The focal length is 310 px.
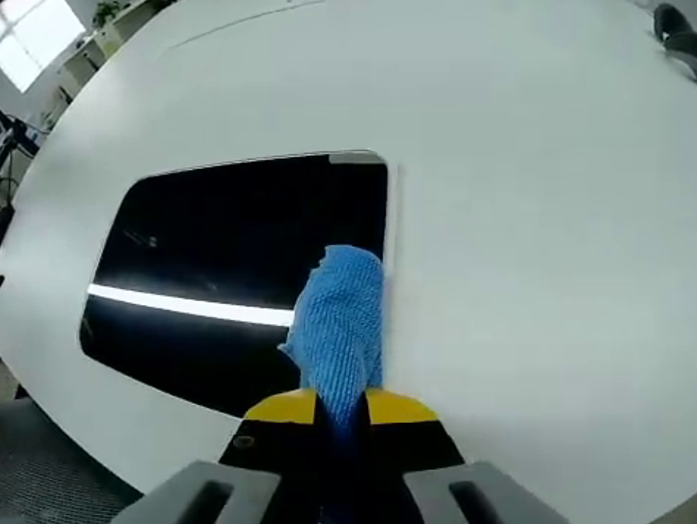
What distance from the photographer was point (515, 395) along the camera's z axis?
11.8 centimetres

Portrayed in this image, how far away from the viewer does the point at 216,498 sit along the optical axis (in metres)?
0.048

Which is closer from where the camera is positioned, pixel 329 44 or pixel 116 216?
pixel 116 216

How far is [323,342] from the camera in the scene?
0.102m

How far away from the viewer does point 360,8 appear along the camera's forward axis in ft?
0.941

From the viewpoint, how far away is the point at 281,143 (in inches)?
7.85

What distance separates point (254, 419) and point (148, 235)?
172 mm

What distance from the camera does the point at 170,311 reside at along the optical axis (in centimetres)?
15.9

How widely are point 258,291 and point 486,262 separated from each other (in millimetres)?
117

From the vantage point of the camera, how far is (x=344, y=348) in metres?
0.101

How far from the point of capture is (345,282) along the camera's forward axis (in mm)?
115

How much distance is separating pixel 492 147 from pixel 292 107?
149 millimetres

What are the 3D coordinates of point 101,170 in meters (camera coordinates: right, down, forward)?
(-0.272, -0.100, 0.252)

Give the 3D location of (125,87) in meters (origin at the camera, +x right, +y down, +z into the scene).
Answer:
(-0.363, -0.290, 0.350)

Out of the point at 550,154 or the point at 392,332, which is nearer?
the point at 392,332

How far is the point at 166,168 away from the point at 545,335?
288mm

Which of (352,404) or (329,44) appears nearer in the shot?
(352,404)

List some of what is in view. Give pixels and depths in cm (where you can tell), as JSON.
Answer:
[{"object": "cloth", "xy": [341, 320], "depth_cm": 10.6}, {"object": "mirror", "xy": [219, 262]}]
